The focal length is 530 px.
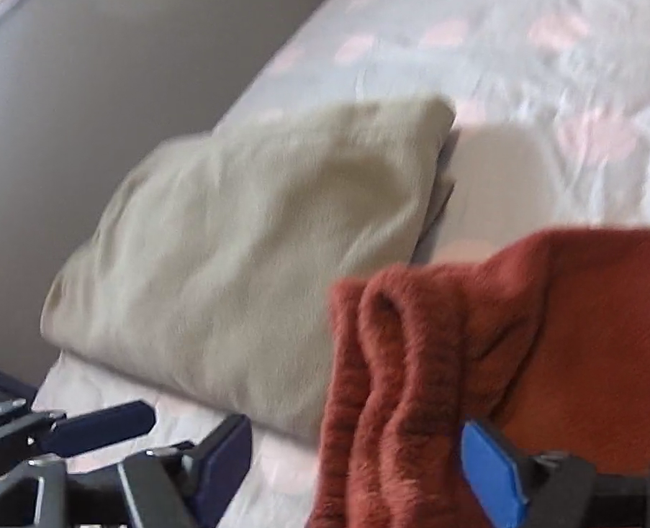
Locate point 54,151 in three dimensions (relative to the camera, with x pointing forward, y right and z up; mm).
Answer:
(1300, -723, 308)

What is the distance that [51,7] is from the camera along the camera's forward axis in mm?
1222

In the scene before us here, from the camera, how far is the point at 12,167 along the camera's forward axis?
1.223 meters

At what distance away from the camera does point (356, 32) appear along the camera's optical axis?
2.526 ft

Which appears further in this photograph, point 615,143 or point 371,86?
point 371,86

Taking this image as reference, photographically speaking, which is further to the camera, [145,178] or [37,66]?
[37,66]

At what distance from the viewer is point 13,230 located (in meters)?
1.243

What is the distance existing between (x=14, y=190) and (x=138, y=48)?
1.776ft

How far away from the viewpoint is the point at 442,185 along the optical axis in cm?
45.5

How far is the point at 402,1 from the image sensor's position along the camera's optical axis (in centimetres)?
76.5

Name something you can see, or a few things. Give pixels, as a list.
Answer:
- rust-red fleecy garment (620, 334)

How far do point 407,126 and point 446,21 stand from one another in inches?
11.40

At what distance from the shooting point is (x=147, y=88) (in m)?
1.474

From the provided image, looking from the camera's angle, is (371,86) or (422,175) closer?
(422,175)

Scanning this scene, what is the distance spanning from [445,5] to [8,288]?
1.213 metres

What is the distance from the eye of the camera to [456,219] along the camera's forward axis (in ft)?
1.438

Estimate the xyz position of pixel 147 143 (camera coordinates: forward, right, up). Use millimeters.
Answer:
(1496, -518, 354)

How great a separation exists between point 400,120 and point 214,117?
1.295 m
